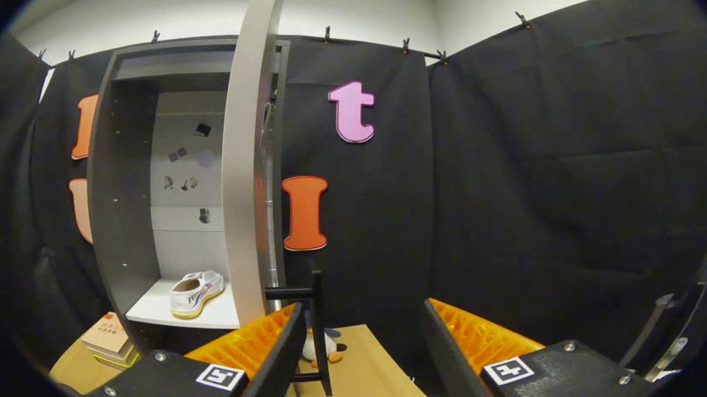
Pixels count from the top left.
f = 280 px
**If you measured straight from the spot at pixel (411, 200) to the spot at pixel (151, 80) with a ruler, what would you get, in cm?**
Straight line: 103.9 centimetres.

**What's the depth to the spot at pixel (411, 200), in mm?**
It's 1152 millimetres away.

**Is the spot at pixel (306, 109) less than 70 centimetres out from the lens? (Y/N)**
N

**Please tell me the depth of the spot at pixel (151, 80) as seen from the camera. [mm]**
The spot at pixel (151, 80) sits about 434 millimetres away.

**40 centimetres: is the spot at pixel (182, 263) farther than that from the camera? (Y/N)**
Y

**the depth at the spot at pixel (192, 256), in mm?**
Somewhere near 677 millimetres.

